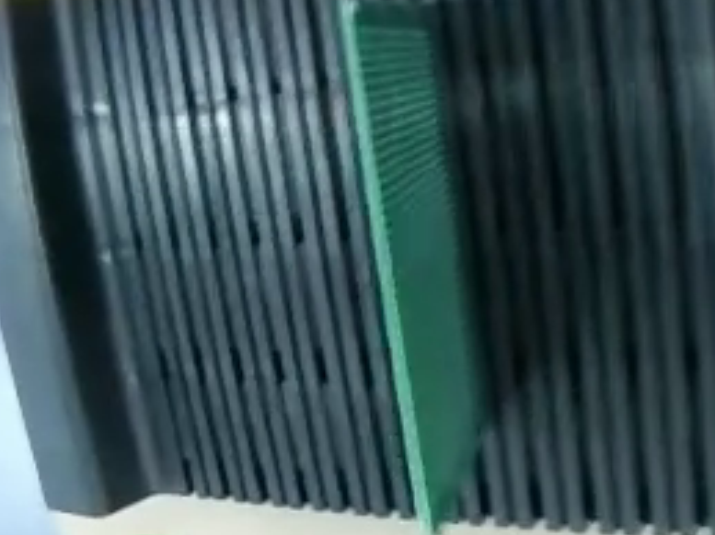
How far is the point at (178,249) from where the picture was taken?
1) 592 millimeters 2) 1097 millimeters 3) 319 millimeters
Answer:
3) 319 millimeters
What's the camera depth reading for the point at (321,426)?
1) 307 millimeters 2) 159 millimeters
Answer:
1) 307 millimeters
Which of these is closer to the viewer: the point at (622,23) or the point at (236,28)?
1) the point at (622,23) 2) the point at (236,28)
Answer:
1) the point at (622,23)
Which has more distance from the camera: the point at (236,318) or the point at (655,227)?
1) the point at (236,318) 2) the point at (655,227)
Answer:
1) the point at (236,318)
